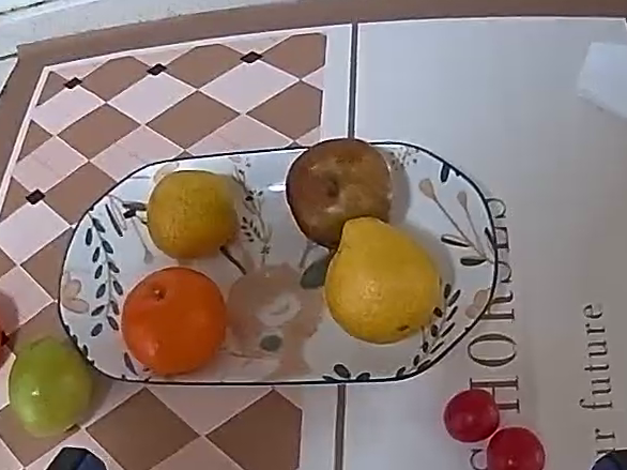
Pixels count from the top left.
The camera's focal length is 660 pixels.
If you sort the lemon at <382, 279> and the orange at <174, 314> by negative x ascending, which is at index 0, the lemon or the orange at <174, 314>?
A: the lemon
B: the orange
A

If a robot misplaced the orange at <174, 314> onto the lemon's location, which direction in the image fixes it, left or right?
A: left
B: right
A

